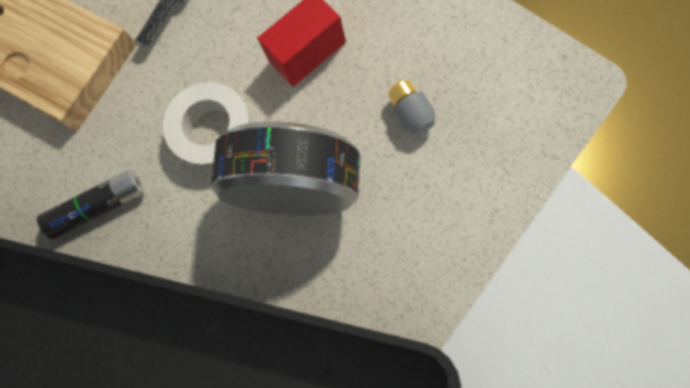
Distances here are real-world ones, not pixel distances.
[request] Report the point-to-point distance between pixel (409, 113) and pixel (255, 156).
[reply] 11.2 centimeters
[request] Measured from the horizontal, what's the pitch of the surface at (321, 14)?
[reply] 0 degrees
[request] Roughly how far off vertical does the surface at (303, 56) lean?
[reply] 1 degree
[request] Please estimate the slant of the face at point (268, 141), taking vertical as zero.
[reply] 88 degrees
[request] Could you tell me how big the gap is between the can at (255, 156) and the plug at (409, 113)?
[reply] 4.1 centimeters
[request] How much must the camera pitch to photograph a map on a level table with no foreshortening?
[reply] 16 degrees
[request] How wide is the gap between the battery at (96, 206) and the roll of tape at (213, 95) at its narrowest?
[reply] 3.0 centimeters
